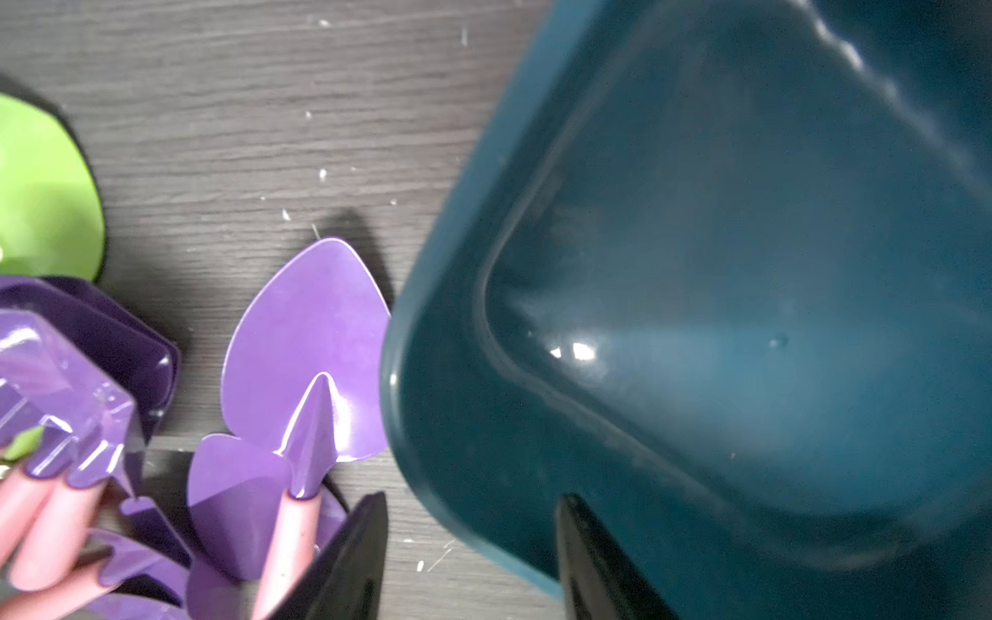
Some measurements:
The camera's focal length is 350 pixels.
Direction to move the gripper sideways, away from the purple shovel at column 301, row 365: right.
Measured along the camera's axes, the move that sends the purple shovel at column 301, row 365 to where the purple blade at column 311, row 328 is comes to 0.7 cm right, 1.5 cm up and 0.6 cm back.
